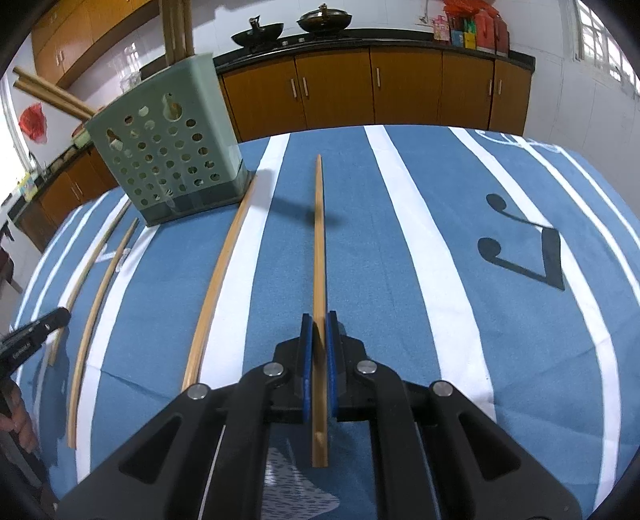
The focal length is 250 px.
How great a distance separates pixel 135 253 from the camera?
0.201m

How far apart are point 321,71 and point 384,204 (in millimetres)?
1182

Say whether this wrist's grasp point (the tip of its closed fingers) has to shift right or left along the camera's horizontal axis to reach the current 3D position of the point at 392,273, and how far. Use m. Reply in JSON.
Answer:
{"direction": "right", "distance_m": 0.044}

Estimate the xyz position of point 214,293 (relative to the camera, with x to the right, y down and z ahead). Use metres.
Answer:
(-0.069, 0.021, 0.152)

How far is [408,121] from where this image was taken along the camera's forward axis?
118.2cm

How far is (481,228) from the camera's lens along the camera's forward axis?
0.159 metres

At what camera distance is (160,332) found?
0.140 m

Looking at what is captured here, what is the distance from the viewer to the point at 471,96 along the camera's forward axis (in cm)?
100.0

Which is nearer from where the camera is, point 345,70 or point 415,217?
point 415,217

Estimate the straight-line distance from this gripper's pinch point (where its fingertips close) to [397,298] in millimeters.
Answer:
47

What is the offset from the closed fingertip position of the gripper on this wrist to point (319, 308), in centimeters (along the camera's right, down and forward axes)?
(-0.1, -1.1, 0.4)

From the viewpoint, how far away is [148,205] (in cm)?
20.8

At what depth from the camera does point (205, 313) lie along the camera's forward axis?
0.143m

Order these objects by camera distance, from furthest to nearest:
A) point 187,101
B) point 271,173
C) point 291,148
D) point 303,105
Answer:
point 303,105 > point 291,148 > point 271,173 > point 187,101

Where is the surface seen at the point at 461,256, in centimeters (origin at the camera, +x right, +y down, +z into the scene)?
(9.6, -0.3, 14.6)

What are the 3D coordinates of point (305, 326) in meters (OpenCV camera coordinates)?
(-0.006, 0.030, 0.109)

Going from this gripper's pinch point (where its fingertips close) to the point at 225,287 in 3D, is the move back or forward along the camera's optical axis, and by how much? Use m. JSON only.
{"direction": "forward", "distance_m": 0.028}

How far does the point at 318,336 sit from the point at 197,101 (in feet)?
0.606

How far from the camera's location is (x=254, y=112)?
1103mm

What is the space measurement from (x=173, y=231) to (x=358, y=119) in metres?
1.273

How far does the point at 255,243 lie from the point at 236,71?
4.075 feet

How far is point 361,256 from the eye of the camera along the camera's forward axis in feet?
0.521

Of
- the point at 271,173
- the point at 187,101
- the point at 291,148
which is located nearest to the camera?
the point at 187,101

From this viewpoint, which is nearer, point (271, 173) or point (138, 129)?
point (138, 129)

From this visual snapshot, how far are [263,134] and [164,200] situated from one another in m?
1.203

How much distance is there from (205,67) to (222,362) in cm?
21.4

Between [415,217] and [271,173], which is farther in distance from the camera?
[271,173]
